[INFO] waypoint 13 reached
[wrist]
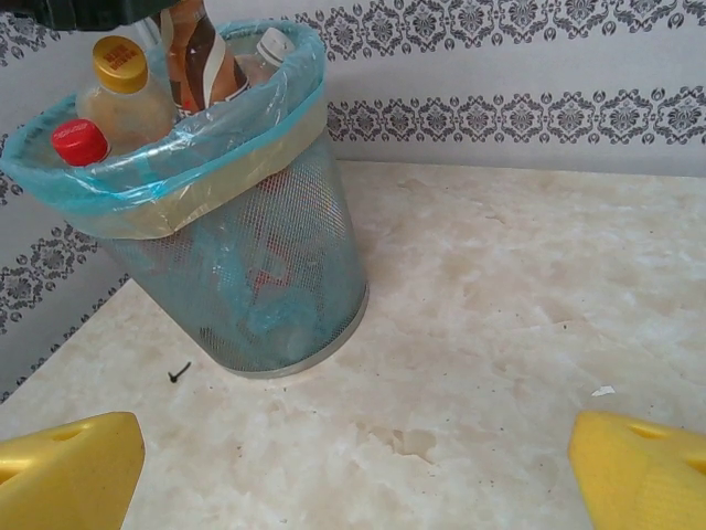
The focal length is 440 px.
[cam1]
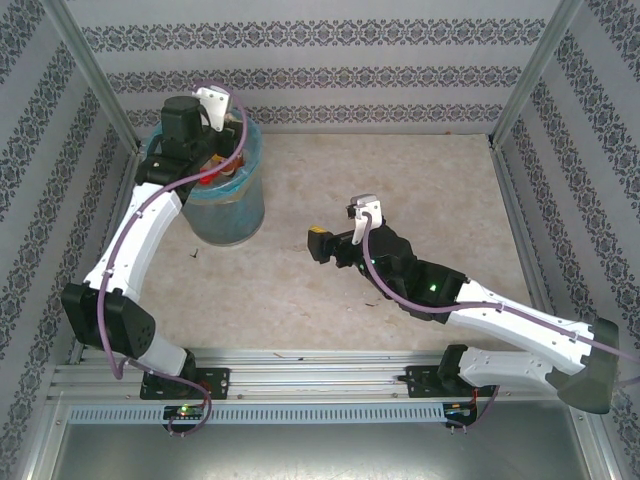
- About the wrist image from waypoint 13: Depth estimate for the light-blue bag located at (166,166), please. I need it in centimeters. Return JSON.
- {"value_cm": 26.6}
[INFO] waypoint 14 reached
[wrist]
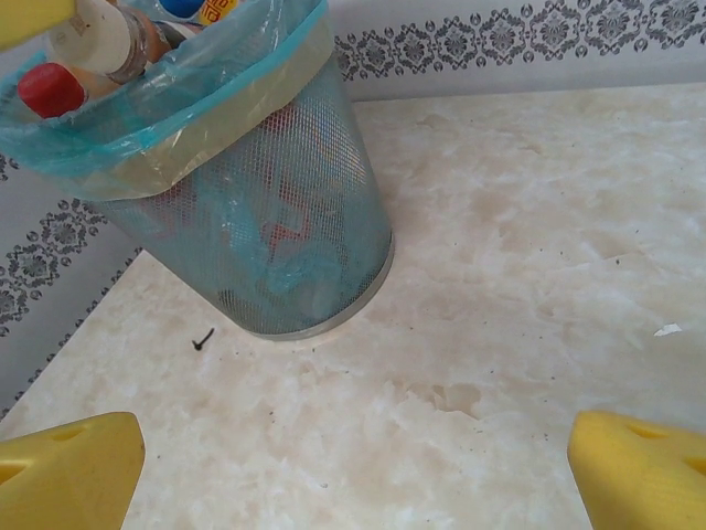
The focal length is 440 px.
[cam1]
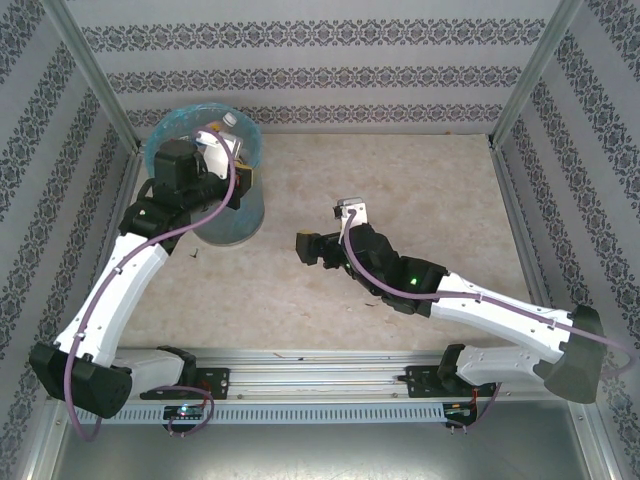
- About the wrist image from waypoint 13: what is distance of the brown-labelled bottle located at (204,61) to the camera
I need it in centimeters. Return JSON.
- {"value_cm": 29.0}
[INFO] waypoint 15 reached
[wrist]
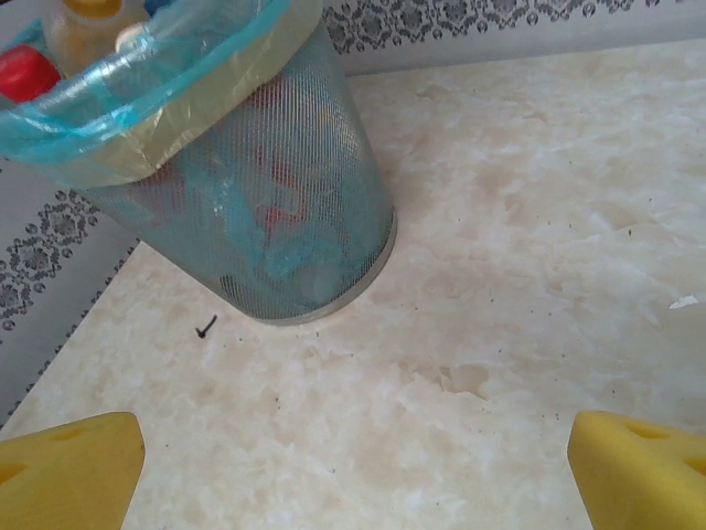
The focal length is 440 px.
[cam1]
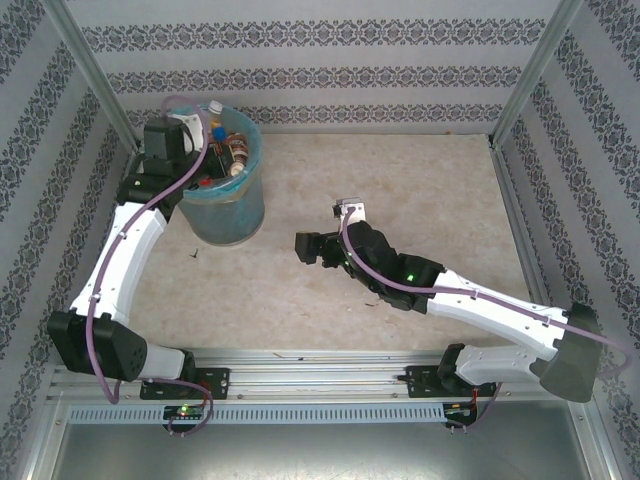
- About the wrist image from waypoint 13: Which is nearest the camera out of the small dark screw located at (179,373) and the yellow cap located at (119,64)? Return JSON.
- {"value": "yellow cap"}
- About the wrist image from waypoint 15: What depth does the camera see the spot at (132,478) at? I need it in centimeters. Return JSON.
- {"value_cm": 9.1}
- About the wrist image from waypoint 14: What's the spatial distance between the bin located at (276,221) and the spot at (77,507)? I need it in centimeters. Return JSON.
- {"value_cm": 26.4}
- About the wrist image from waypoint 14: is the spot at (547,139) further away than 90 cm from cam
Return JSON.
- {"value": false}
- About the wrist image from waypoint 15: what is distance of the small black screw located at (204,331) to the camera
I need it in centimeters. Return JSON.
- {"value_cm": 48.4}
